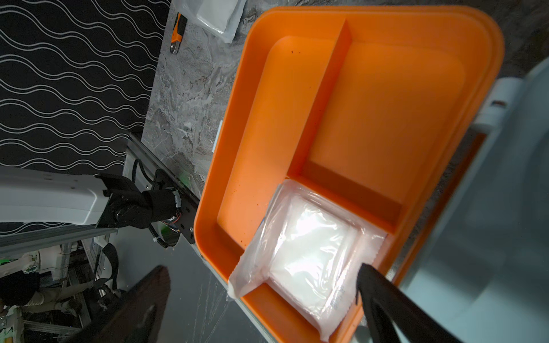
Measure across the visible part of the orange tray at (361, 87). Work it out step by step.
Real size: about 16.3 cm
Edges: (226, 110), (443, 171)
Size in the image = sqrt((443 - 226)^2 + (171 - 110)^2) = 225 px
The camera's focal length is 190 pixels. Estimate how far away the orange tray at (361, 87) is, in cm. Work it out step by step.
Depth = focal length * real size / size in the image = 190 * 16.3 / 225 = 13.8 cm
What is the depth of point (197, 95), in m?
0.404
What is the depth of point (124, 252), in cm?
59.6
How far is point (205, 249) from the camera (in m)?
0.197
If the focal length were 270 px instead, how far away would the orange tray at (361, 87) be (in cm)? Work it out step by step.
Depth = focal length * real size / size in the image = 270 * 16.3 / 225 = 19.6 cm
